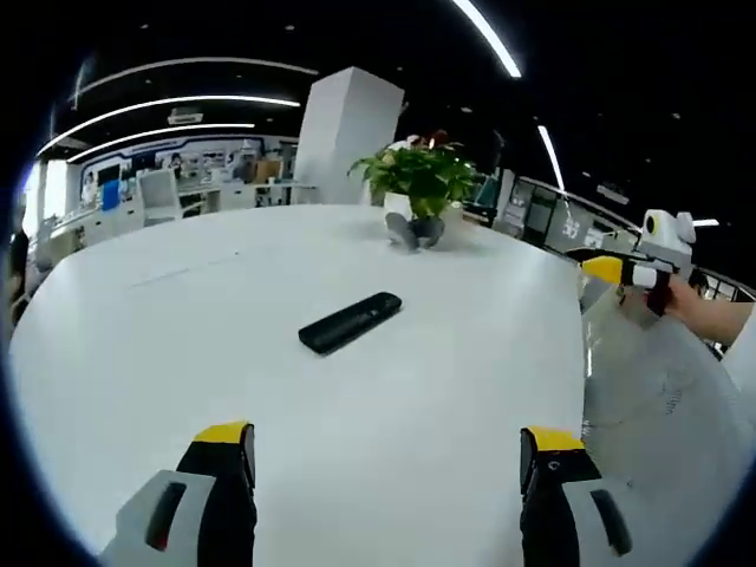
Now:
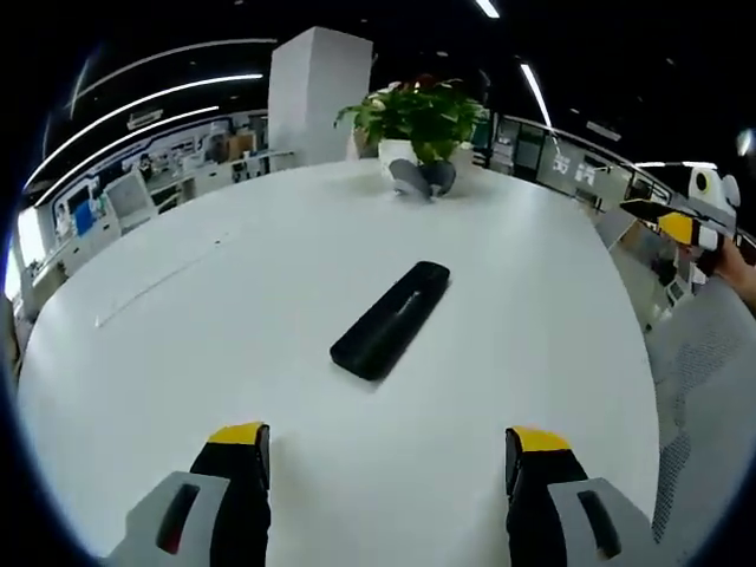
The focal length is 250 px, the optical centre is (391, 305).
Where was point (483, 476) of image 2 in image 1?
[379, 430]
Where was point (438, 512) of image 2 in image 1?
[338, 442]
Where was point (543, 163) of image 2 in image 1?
[553, 227]
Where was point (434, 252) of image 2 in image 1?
[403, 289]
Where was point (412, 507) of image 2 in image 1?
[321, 434]
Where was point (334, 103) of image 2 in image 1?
[358, 147]
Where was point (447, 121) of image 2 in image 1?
[440, 181]
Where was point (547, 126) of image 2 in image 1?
[560, 190]
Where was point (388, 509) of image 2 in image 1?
[304, 430]
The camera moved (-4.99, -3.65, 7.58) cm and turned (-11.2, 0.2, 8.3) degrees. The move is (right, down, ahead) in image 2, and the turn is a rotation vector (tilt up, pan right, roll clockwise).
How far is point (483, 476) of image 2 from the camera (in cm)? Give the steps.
In image 1: (379, 430)
Lens distortion: too large to triangulate
Depth by eye ≈ 10.8 cm
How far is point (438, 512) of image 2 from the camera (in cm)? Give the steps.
In image 1: (338, 442)
Lens distortion: too large to triangulate
Depth by eye ≈ 9.3 cm
